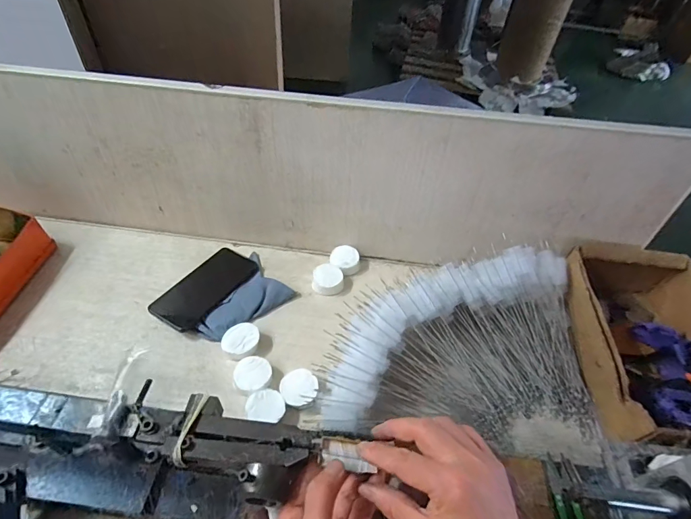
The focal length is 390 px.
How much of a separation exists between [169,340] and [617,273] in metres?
0.700

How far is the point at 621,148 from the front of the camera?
1.667 feet

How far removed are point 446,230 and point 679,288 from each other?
377mm

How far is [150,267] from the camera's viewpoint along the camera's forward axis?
639 mm

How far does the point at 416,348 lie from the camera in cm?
51.0

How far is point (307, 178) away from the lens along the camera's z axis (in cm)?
58.3

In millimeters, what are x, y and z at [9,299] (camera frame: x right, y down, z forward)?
(-489, 57, 565)

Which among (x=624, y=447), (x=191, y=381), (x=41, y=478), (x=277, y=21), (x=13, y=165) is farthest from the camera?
(x=277, y=21)

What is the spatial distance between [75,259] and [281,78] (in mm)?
917

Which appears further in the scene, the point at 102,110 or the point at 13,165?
the point at 13,165

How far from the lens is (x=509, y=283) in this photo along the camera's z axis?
1.801 ft

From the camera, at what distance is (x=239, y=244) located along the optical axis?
0.681 m

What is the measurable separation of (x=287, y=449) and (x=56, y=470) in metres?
0.257

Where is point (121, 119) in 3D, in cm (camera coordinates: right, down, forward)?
(-31.8, -19.8, 55.2)

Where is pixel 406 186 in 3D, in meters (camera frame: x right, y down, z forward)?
(0.090, -0.108, 0.575)

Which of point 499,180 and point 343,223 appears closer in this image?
point 499,180

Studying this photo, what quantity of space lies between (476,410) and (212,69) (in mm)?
1244

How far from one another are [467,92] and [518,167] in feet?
7.871

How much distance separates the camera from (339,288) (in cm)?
62.0

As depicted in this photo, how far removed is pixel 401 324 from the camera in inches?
19.71

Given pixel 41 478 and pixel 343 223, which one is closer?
pixel 41 478

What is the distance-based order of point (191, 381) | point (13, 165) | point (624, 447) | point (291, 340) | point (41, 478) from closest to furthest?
point (41, 478), point (624, 447), point (191, 381), point (291, 340), point (13, 165)

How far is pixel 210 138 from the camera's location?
55.3 centimetres
